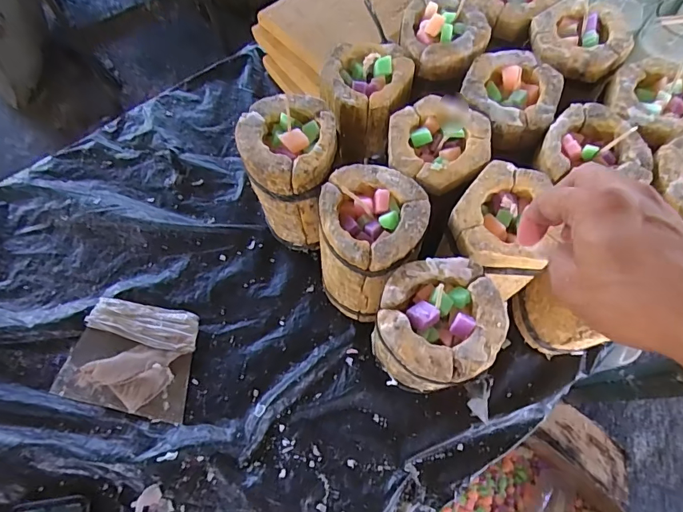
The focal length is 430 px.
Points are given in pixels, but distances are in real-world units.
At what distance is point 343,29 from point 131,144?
309 millimetres

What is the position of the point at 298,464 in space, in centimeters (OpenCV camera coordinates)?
(-4.1, 20.1, 41.7)

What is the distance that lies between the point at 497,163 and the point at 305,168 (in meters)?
0.163

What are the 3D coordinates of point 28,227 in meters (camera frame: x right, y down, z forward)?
(-0.369, -0.034, 0.511)

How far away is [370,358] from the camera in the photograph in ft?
1.496

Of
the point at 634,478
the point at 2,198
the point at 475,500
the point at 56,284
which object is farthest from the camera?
the point at 634,478

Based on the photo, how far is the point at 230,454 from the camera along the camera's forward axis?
41.4 centimetres

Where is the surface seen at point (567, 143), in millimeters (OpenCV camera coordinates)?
(195, -97, 372)

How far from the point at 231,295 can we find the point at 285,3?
0.381 metres

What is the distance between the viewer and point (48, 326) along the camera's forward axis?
457 millimetres

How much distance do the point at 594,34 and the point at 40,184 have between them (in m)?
0.640

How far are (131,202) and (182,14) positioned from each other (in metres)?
1.350

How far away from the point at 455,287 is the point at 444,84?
22.5cm

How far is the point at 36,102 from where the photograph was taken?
156.2 centimetres

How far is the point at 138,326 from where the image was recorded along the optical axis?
0.454 metres

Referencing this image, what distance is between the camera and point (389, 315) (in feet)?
1.059

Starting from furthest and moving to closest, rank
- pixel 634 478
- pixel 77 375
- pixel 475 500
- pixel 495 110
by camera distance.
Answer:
pixel 634 478 > pixel 475 500 > pixel 77 375 > pixel 495 110

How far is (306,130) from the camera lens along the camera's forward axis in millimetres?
391

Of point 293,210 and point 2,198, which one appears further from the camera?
point 2,198

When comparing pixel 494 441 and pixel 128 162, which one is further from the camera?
pixel 128 162

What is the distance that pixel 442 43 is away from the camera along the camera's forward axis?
0.416 metres

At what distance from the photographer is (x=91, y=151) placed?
55.5 cm

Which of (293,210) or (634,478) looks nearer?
(293,210)
